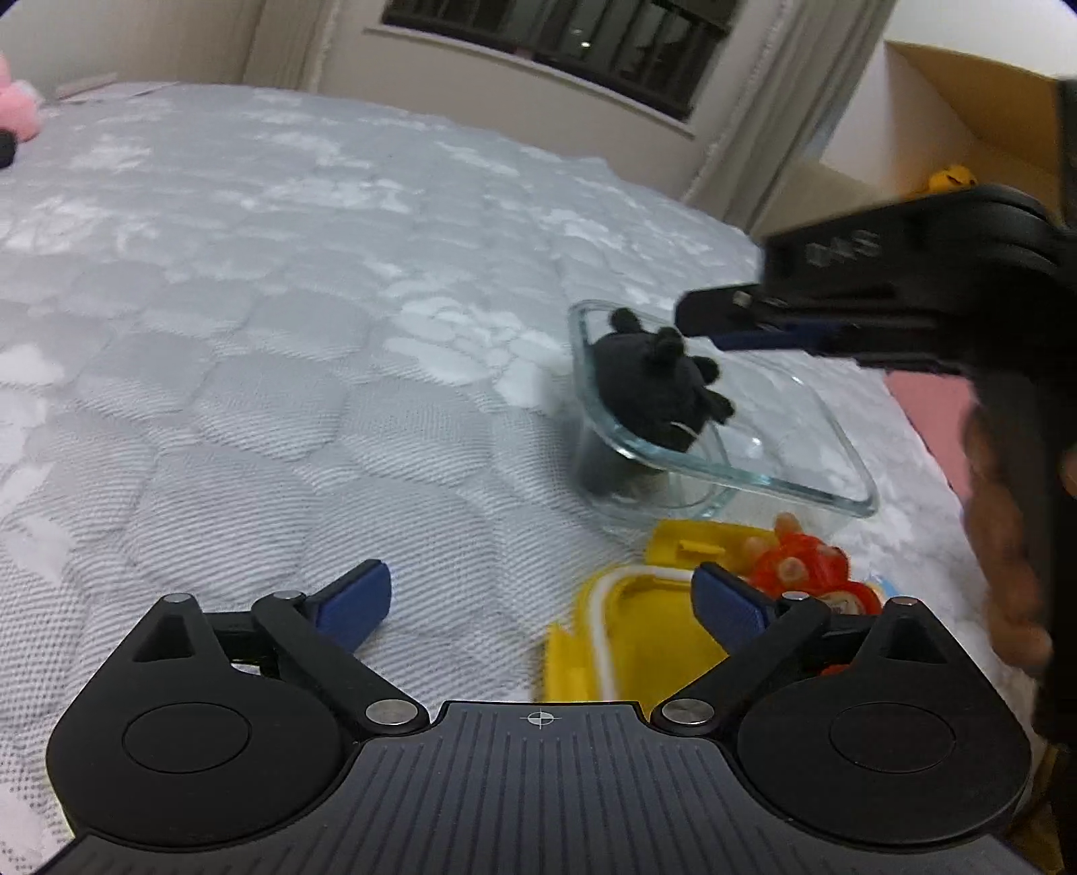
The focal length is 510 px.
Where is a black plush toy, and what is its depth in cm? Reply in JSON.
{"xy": [656, 390], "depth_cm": 23.8}
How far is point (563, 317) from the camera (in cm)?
38.2
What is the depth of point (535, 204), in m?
0.624
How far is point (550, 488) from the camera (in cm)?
23.8
